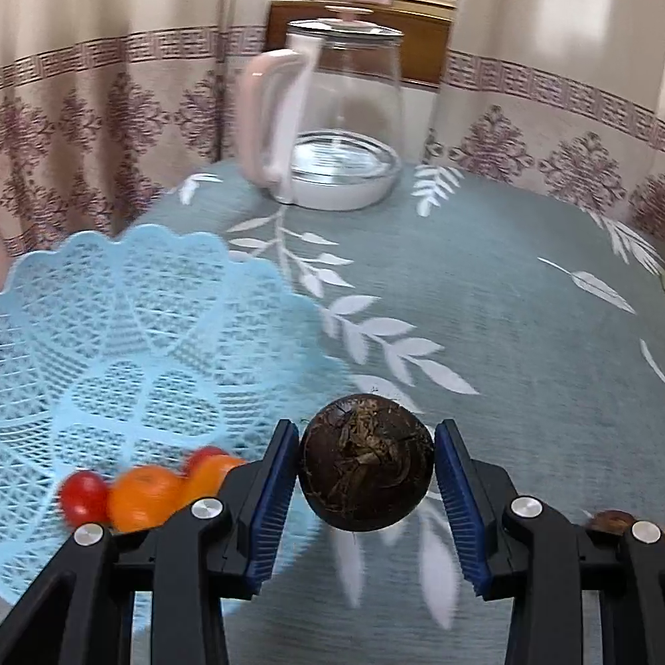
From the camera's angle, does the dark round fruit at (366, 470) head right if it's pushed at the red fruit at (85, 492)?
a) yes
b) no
b

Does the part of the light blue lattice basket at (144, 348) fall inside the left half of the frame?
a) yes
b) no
a

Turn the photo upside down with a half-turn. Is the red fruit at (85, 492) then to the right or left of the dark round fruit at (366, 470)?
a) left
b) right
b

